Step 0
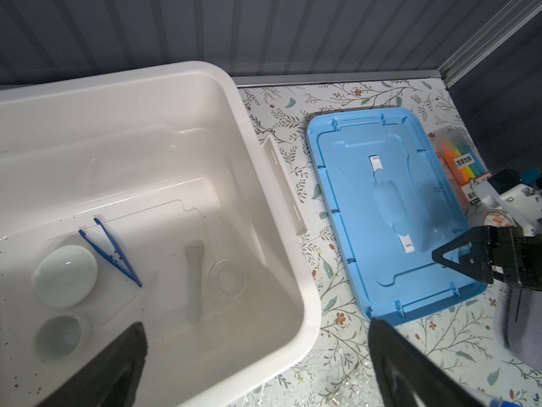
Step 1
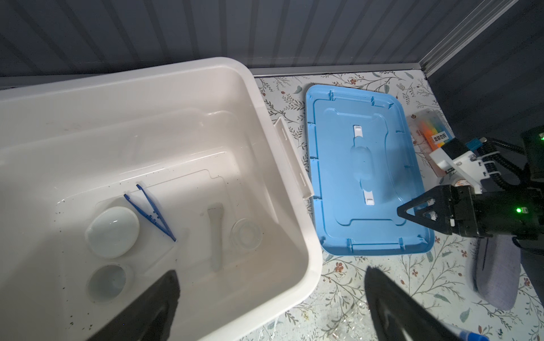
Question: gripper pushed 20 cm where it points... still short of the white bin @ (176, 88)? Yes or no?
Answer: No

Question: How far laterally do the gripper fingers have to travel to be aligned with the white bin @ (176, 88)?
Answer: 9.3 cm left

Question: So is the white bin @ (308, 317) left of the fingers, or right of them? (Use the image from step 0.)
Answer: Right

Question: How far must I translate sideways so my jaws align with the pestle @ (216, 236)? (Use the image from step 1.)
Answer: 8.8 cm left

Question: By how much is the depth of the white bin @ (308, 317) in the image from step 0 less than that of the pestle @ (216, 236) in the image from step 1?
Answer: 15.1 cm

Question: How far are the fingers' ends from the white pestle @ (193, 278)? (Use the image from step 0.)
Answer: Around 23.2 cm

